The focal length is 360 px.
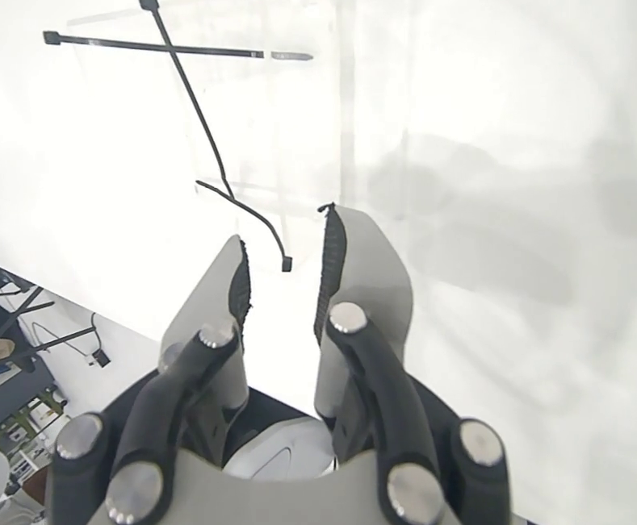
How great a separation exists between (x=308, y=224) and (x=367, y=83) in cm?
7.1

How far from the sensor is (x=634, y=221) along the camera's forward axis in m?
0.11

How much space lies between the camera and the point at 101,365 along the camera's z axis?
236.5cm

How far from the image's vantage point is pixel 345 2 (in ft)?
0.37

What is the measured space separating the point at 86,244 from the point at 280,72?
28.3cm

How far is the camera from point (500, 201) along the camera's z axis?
0.12 metres

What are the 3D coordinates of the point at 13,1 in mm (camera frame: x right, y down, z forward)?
(-182, -157, 198)

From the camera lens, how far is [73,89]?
0.708ft

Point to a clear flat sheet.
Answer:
(379, 80)

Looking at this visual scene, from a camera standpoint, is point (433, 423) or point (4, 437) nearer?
point (433, 423)

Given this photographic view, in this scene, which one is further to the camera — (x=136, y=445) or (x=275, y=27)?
(x=275, y=27)

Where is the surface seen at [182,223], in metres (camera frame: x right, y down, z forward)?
(-0.089, -0.026, 0.230)

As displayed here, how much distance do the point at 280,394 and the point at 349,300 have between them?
19.6 centimetres

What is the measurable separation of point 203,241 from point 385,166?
13.6cm

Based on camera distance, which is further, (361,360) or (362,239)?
(362,239)

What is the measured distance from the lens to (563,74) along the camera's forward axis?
0.317 ft

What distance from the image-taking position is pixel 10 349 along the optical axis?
247.7cm

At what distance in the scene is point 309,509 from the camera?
6.0 centimetres
